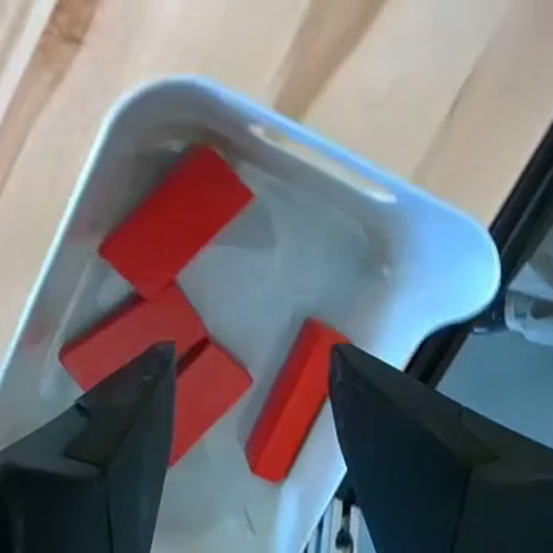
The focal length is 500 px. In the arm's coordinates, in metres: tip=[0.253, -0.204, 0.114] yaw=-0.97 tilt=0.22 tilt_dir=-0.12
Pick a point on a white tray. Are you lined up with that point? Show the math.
White tray: at (427, 245)
Going straight down, the gripper lands at: (197, 273)
Gap right in the picture ≈ 0.084 m
Gap up in the picture ≈ 0.018 m
Picture right, in the arm's axes = (cos(yaw), sin(yaw)) = (cos(-0.97), sin(-0.97)) = (0.565, -0.825)
Picture up, in the arm's axes = (-sin(yaw), cos(yaw)) = (0.825, 0.565)
Move = gap right · picture right + gap up · picture up = 0.084 · (0.565, -0.825) + 0.018 · (0.825, 0.565) = (0.062, -0.059) m
Goal = tip + move = (0.253, -0.204) + (0.062, -0.059) = (0.315, -0.263) m
Length of the move = √(0.062² + (-0.059)²) = 0.086 m
Lined up (within 0.02 m)? 0.086 ≥ 0.02, so no
